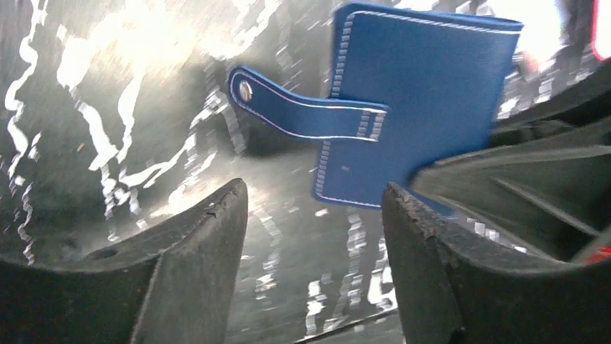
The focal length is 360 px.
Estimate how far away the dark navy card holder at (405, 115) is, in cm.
14.6
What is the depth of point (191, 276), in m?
0.086
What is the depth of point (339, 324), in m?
0.292
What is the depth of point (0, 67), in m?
0.160
